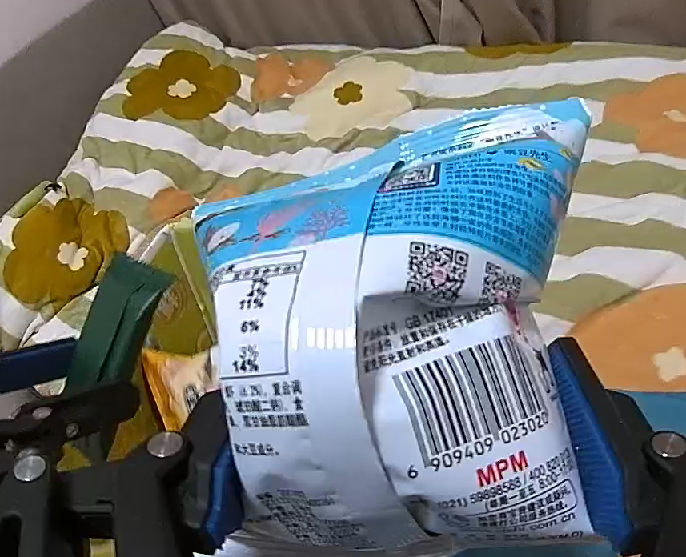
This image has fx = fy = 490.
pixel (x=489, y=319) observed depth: 8 cm
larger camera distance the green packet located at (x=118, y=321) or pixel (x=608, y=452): the green packet located at (x=118, y=321)
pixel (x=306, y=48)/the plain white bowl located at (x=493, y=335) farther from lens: not visible
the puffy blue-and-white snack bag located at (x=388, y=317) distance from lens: 8 cm
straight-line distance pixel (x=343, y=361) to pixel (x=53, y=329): 92 cm
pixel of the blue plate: no blue plate visible
